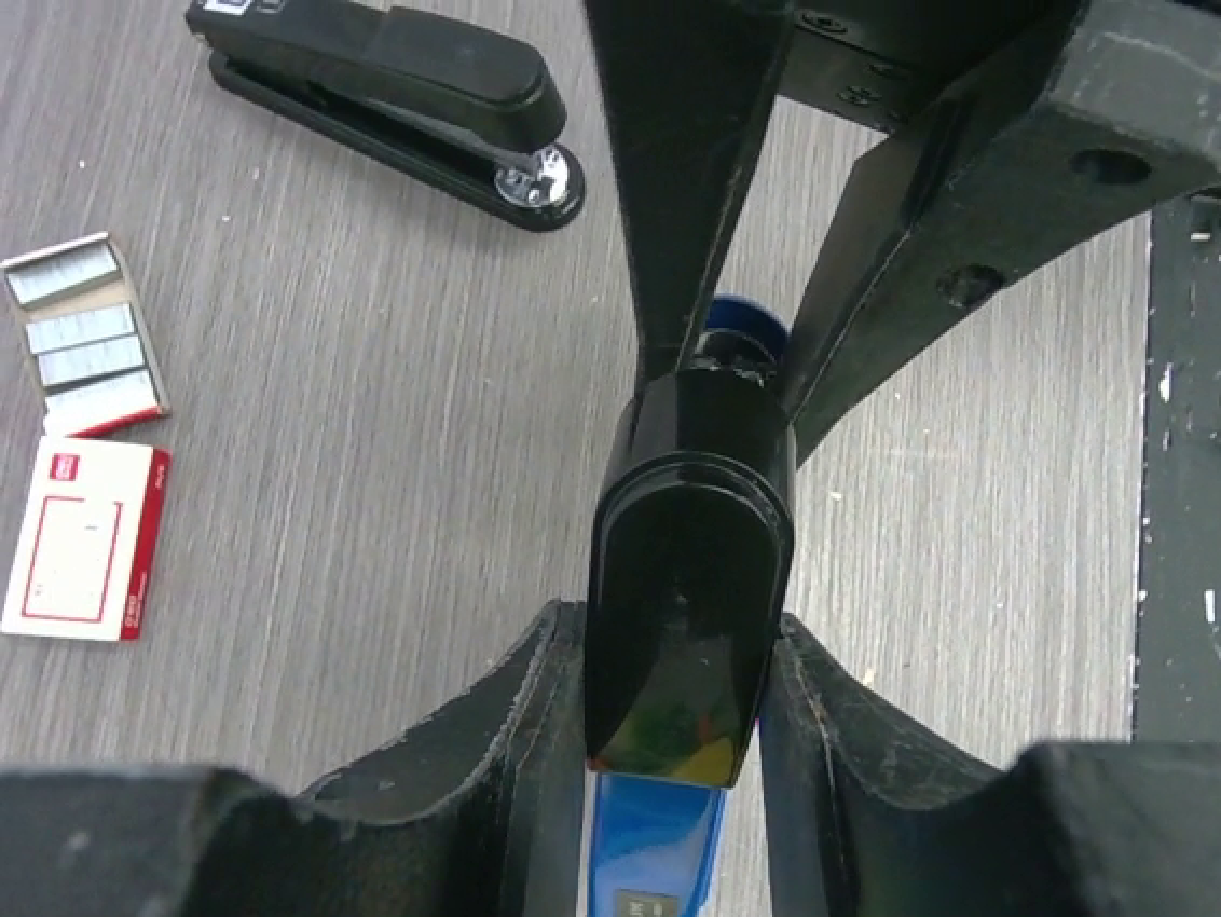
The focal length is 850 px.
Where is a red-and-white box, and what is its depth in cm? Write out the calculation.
Location: (83, 559)
Edge pixels: (68, 637), (103, 442)
Apparent size = sqrt((103 - 68)^2 + (637 - 442)^2) = 198 px
Real size ≈ 6.8 cm
Depth = focal length * real size / apparent size = 850 * 6.8 / 198 = 29.2 cm
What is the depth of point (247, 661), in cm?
30.1
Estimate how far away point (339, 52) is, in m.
0.28
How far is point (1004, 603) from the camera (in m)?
0.33
